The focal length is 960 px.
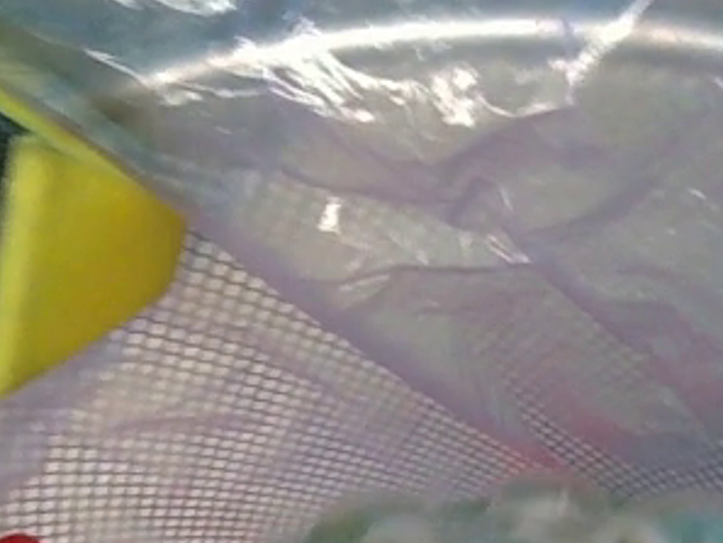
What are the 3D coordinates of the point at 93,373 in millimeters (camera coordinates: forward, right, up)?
(166, -45, -18)

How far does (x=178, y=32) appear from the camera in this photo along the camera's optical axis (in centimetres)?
12.4

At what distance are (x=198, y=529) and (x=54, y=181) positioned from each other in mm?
97

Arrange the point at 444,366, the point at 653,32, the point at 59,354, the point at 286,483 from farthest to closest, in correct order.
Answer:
the point at 286,483 → the point at 444,366 → the point at 59,354 → the point at 653,32

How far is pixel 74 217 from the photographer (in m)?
0.119

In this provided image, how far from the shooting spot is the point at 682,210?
0.123 metres

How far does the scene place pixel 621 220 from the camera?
0.128 meters

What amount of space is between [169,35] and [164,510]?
0.323 feet

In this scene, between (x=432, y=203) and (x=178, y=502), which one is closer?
(x=432, y=203)

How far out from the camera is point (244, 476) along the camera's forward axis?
19.1 cm

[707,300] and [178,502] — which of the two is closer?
[707,300]

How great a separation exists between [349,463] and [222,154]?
0.084 m

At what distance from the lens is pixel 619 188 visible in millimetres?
124

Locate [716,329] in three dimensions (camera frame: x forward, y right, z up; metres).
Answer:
(0.139, 0.054, -0.009)

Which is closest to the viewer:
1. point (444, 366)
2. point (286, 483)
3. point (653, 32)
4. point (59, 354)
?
point (653, 32)

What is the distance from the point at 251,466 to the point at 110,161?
0.268 feet

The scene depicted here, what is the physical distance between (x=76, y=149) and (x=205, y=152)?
1.7cm

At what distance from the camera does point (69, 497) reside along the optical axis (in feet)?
0.583

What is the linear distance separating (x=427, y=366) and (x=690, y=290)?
2.03 inches

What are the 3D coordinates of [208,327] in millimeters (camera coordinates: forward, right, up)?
(164, -25, -10)

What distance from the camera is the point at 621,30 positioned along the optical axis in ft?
0.352

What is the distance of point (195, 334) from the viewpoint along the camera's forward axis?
165 mm

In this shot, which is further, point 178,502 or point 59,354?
point 178,502
